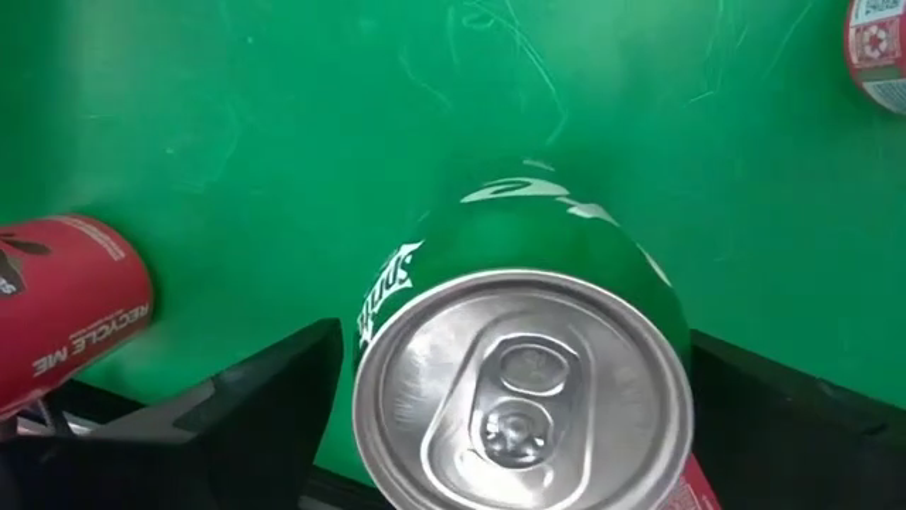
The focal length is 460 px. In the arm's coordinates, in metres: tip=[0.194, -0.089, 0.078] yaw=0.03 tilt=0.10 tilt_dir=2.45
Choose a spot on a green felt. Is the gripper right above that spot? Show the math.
Green felt: at (282, 142)
Spot straight below the gripper: (499, 339)
Error right in the image: about -0.087 m
Error up in the image: about 0.043 m
Image right, in the arm's axes = (cos(yaw), sin(yaw)) = (cos(0.03), sin(0.03)) = (1.000, 0.030)
Image up, in the arm's axes = (-sin(yaw), cos(yaw)) = (-0.030, 1.000)
Move = error right * image right + error up * image up = -0.087 * (1.000, 0.030) + 0.043 * (-0.030, 1.000) = (-0.088, 0.040) m
New position = tip + move = (0.194, -0.089) + (-0.088, 0.040) = (0.106, -0.049) m
Length of the move = sqrt((-0.088)^2 + 0.040^2) = 0.097 m
Lined up (within 0.02 m)? 0.097 >= 0.02, so no
